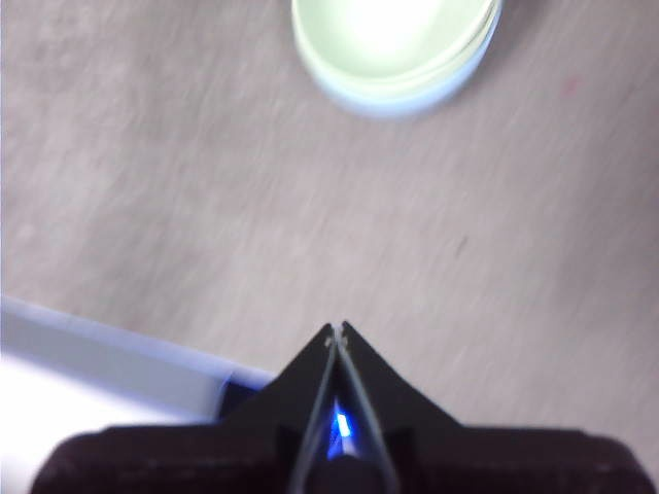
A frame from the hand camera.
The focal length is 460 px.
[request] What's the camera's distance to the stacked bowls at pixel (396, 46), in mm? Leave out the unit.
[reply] 373
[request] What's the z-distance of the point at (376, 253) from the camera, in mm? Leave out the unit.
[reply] 357
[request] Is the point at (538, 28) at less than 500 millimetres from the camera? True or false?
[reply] true
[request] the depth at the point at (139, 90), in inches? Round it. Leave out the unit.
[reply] 18
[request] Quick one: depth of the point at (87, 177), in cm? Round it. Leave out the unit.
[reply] 45
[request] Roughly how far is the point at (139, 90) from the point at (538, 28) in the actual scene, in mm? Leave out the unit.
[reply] 354
